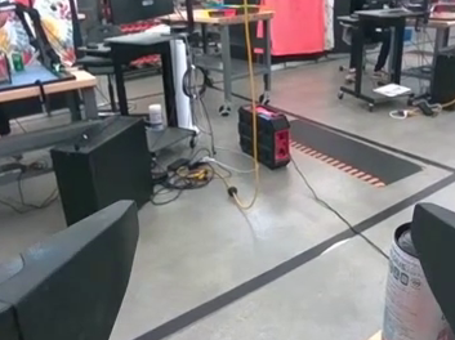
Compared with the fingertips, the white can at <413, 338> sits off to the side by 13.8 cm to the right.
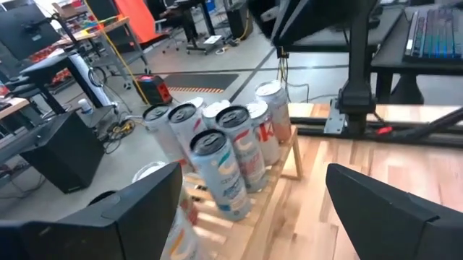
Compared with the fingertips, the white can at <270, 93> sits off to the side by 5.9 cm to the right.
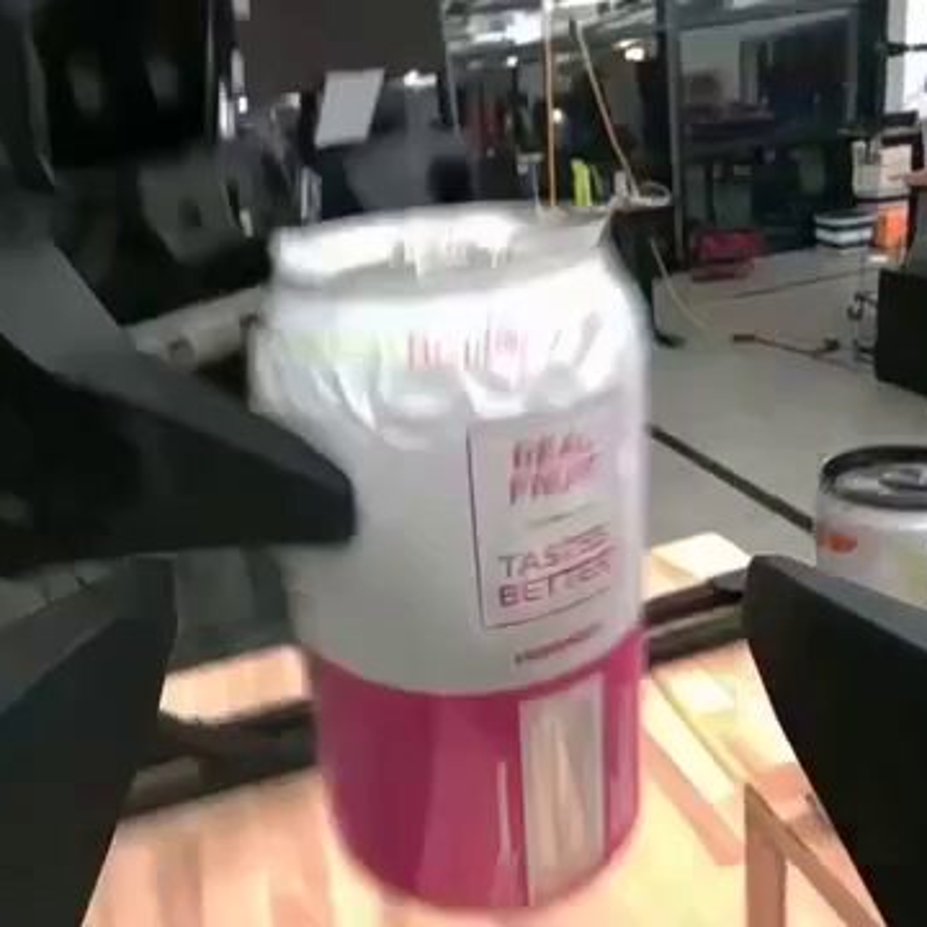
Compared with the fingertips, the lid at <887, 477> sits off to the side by 16.4 cm to the right.
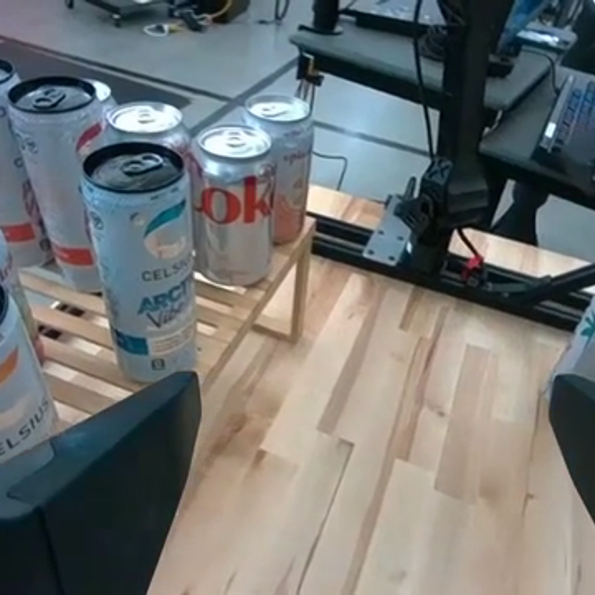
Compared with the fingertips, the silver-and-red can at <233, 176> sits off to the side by 7.9 cm to the left.
